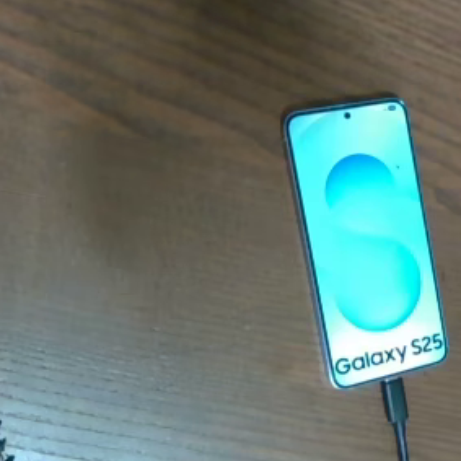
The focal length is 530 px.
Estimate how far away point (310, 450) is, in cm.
28.1
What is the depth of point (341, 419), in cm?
28.5
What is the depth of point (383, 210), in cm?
27.9
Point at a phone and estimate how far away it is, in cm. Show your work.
Position in the image: (349, 140)
Edges: (342, 103), (390, 377)
Size in the image = sqrt((390 - 342)^2 + (377 - 103)^2) = 278 px
True size: about 14.6 cm
Depth = focal length * true size / size in the image = 530 * 14.6 / 278 = 27.8 cm
